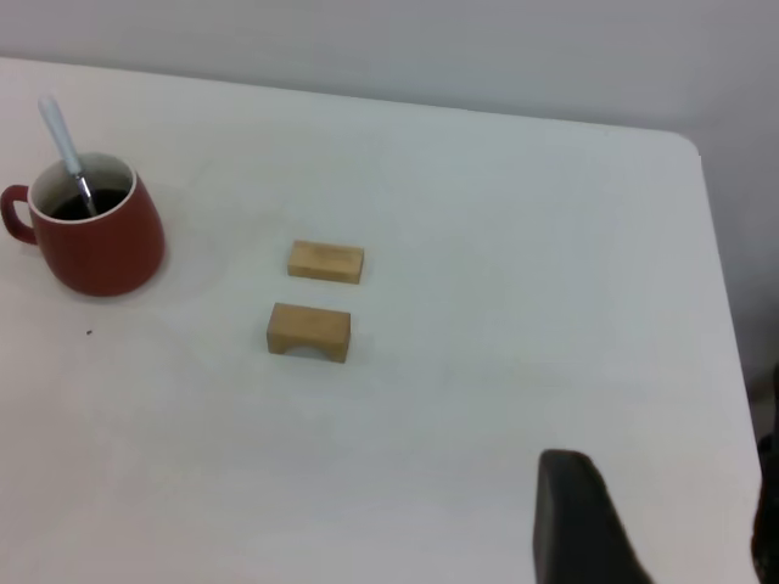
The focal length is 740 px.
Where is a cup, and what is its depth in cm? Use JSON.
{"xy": [99, 242], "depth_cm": 54.2}
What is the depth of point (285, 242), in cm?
64.0
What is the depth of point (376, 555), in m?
0.481
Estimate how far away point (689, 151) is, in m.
0.754
